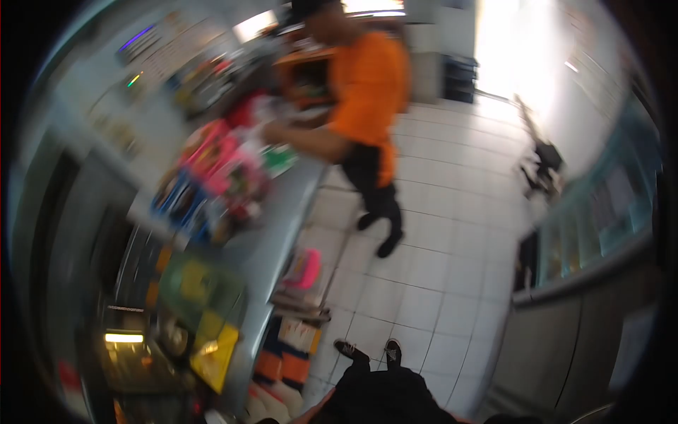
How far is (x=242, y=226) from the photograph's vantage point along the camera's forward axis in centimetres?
96.8

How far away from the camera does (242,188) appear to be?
1.000 meters

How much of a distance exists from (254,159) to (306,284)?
0.862 metres

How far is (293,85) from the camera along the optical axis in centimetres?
239.4

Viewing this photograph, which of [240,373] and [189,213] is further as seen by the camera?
[189,213]

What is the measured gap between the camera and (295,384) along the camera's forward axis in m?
1.095

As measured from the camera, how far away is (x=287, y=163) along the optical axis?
3.648 ft

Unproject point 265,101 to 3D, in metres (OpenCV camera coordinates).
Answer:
(-0.276, -0.445, 0.710)

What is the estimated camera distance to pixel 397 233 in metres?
1.528

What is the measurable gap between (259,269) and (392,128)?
827 mm

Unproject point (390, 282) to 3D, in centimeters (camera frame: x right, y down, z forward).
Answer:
(39.4, 48.6, 154.3)

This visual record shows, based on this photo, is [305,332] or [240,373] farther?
[305,332]

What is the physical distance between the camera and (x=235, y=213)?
3.171 ft

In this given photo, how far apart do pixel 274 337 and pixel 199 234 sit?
0.848 metres

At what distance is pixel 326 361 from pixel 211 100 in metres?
3.103

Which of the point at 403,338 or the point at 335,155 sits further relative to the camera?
the point at 403,338

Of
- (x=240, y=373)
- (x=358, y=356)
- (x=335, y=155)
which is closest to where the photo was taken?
(x=335, y=155)

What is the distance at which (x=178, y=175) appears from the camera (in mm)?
813

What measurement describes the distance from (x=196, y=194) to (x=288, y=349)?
1116mm

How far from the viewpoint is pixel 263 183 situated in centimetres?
104.2

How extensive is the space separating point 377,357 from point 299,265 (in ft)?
2.835

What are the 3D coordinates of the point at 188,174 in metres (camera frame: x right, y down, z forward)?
(-0.742, -0.214, 0.870)

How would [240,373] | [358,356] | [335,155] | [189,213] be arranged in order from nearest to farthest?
[335,155] → [240,373] → [189,213] → [358,356]
